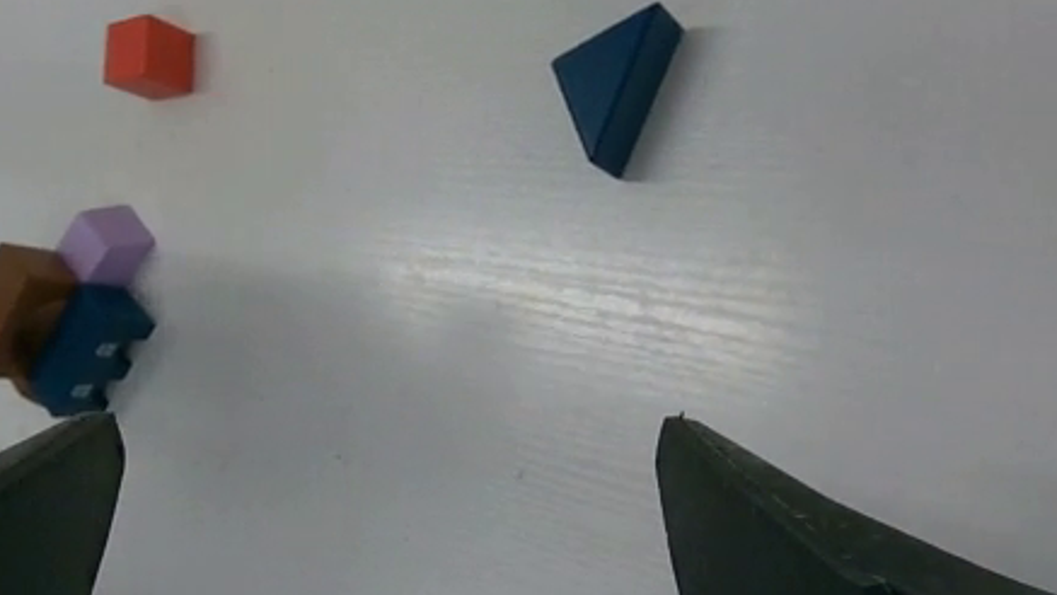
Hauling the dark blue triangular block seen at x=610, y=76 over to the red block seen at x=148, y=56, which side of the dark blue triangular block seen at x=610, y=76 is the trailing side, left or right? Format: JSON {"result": "right"}
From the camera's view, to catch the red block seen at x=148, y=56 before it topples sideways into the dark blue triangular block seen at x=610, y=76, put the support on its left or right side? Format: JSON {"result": "right"}
